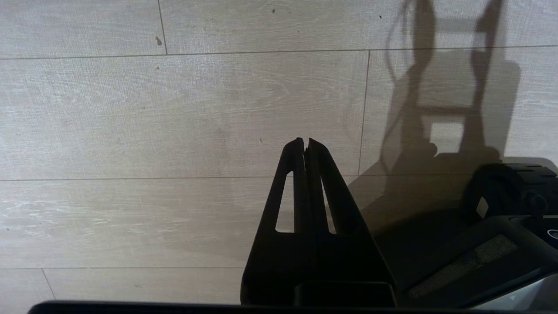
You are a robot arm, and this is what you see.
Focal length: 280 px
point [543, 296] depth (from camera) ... 24 centimeters
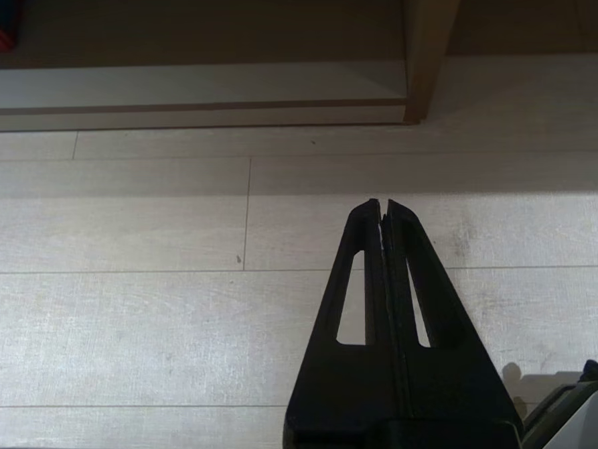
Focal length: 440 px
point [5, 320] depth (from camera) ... 71 centimeters
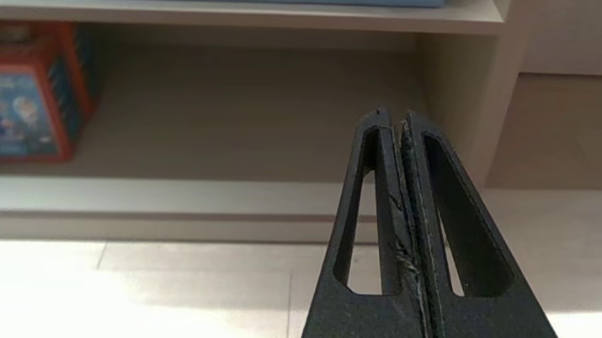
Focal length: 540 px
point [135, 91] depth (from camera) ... 110 centimeters
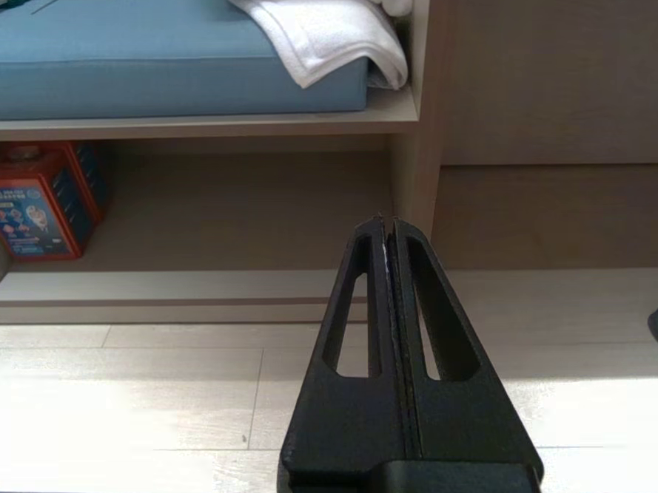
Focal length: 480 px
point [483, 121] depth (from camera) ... 120 centimeters
